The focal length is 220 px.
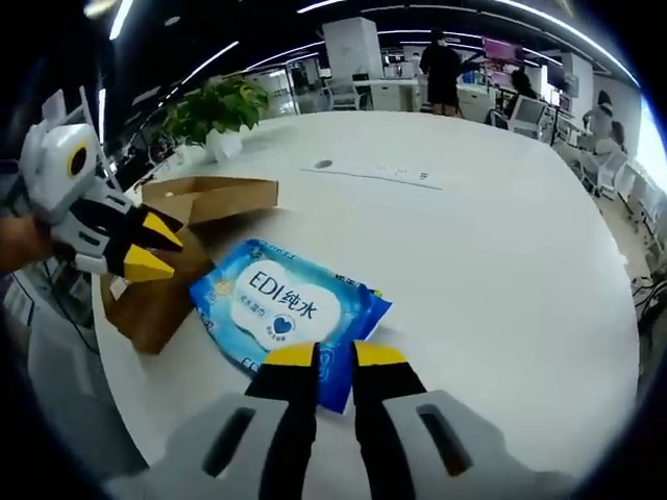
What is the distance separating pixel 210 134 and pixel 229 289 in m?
0.640

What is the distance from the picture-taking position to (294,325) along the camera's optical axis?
16.6 cm

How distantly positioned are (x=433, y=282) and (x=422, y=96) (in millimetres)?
2910

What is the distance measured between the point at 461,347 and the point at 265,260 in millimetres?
207

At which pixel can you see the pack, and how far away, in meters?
(287, 307), 0.178 meters

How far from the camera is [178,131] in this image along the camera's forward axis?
1.726 ft

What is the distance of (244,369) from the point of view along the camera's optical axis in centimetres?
17.5

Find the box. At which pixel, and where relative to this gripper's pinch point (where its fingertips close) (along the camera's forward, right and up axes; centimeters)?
(177, 261), offset (7.8, -19.1, 3.7)

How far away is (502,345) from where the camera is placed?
0.472 ft

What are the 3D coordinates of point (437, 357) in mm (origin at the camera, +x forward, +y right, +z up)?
(156, 88, -96)

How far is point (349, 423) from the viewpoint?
0.131 m

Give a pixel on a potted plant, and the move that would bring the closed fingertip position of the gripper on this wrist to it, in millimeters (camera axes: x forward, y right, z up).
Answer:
[214, 108], offset (379, -383, 482)

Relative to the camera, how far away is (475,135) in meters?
0.506

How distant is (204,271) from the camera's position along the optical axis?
244mm

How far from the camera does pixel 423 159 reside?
410 mm

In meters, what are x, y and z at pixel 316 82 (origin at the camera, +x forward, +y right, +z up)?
(4.664, -0.477, 4.372)

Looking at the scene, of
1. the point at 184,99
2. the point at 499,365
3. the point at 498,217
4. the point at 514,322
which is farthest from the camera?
the point at 184,99

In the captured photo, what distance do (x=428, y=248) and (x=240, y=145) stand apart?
2.444 feet

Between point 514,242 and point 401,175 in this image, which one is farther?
point 401,175

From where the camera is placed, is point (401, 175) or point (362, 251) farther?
point (401, 175)
